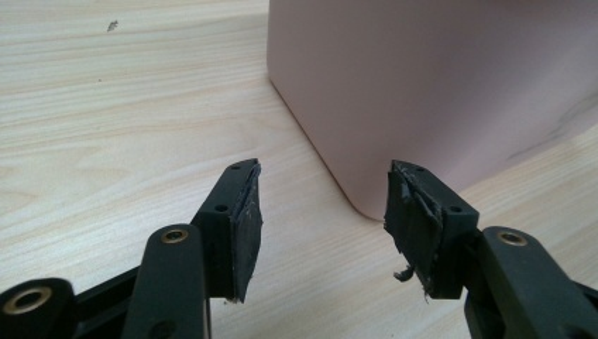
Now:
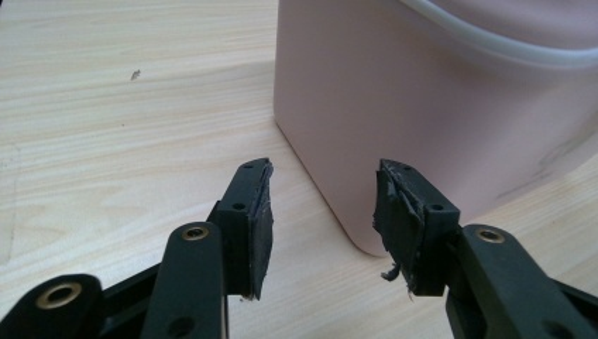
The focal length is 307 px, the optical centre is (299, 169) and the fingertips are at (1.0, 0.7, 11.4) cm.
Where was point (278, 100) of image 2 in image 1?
[271, 57]
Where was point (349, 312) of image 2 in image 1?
[349, 278]
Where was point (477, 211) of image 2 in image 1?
[483, 174]
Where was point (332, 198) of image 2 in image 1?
[331, 161]
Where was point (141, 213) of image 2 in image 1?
[123, 176]
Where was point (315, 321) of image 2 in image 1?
[314, 287]
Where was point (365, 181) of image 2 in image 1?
[368, 150]
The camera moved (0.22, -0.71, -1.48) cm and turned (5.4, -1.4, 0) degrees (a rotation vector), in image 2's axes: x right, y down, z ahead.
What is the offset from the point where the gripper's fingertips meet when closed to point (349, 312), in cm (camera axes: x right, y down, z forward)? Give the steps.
In image 1: (349, 278)
Lens distortion: small
Corrected for the turn = (349, 278) rotated by (-5.4, 1.4, 0) degrees = (359, 312)
Shift in x = 359 − 349 = 10 px
Pixels from centre = 359 − 299 = 60 px
Depth = (focal length × move right − pixels from centre × move ahead) ÷ shift = (307 × 0.22 − 60 × (-1.48)) ÷ 10 = (67.54 − (-88.8)) ÷ 10 = 156.34 ÷ 10 = 15.6 cm
Right of the camera = (x − centre x) × depth ÷ focal length = (349 − 299) × 15.6 ÷ 307 = 2.5 cm
Down from the camera = (y − centre y) × depth ÷ focal length = (312 − 169) × 15.6 ÷ 307 = 7.3 cm
From the fingertips = (right, down, depth) − fingertips = (2.5, 7.3, 15.6) − (1.0, 0.7, 11.4) = (1.5, 6.6, 4.2) cm
Between the fingers? no
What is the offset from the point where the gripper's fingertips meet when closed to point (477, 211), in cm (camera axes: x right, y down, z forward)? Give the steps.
In image 1: (483, 174)
Lens distortion: small
Corrected for the turn = (483, 174) rotated by (-5.4, 1.4, 0) degrees = (495, 203)
Shift in x = 495 − 477 = 18 px
Pixels from centre = 495 − 299 = 196 px
Depth = (focal length × move right − pixels from centre × move ahead) ÷ shift = (307 × 0.22 − 196 × (-1.48)) ÷ 18 = (67.54 − (-290.08)) ÷ 18 = 357.62 ÷ 18 = 19.9 cm
Right of the camera ≈ 11.7 cm
Down from the camera ≈ 2.7 cm
From the fingertips = (right, down, depth) − fingertips = (11.7, 2.7, 19.9) − (1.0, 0.7, 11.4) = (10.7, 2.0, 8.5) cm
Between the fingers? no
